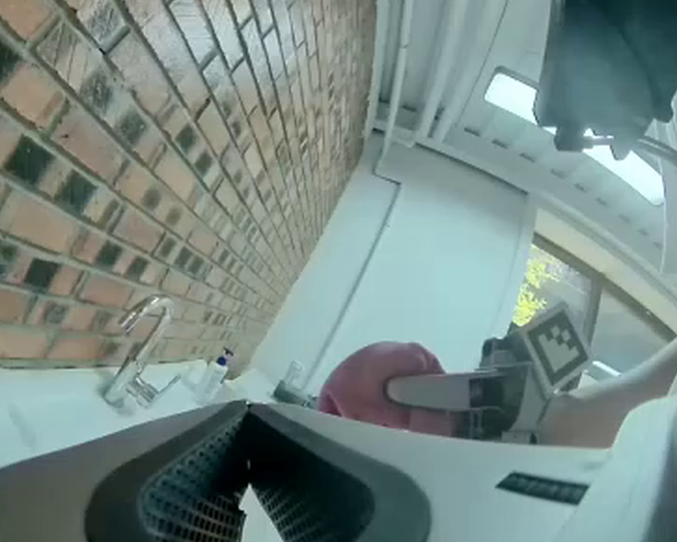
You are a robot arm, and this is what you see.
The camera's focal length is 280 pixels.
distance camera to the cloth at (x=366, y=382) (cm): 27.4
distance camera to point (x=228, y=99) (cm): 45.4
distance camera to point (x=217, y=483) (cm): 7.6
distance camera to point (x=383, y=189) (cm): 209.6
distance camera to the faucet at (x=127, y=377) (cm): 42.3
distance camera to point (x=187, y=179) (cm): 45.0
